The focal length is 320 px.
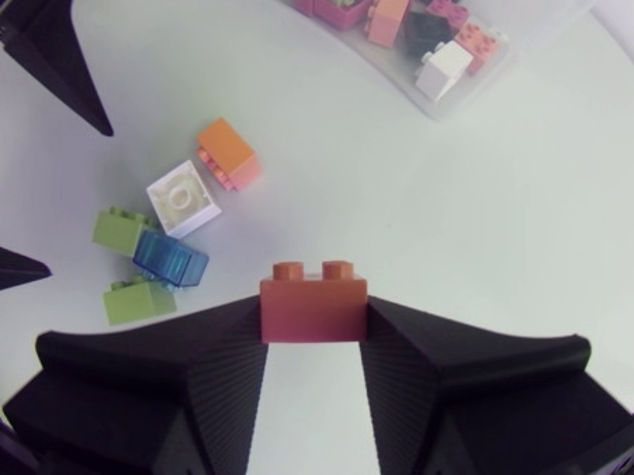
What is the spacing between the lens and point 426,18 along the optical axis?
0.418 ft

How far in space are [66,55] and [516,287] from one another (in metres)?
0.278

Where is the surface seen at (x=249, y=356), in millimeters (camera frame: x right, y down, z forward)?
(-18, 32, 80)

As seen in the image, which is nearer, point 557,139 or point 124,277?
point 124,277

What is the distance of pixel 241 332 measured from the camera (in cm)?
7.2

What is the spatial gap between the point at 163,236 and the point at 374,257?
0.119 m

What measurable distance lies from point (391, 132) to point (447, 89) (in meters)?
0.048

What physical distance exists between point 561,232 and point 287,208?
206 mm

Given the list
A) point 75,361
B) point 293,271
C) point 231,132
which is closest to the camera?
point 75,361

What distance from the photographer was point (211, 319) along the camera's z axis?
0.070m

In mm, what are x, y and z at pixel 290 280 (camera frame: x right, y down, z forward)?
(-8, 13, 96)

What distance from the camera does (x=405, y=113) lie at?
19.9 cm

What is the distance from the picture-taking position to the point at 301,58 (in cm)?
20.2

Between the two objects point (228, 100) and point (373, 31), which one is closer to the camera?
point (373, 31)

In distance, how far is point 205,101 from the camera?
195mm

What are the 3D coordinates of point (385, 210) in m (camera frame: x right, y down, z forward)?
(0.042, -0.016, 0.190)

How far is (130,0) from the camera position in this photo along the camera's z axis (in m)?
0.208

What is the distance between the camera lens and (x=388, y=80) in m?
0.202

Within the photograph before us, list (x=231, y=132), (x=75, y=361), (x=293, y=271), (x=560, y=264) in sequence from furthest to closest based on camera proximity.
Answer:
(x=560, y=264) → (x=231, y=132) → (x=293, y=271) → (x=75, y=361)

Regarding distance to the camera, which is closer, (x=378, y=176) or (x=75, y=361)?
(x=75, y=361)

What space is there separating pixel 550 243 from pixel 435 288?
10.4 cm

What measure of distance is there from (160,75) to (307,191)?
0.478 ft

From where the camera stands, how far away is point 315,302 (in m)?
0.094
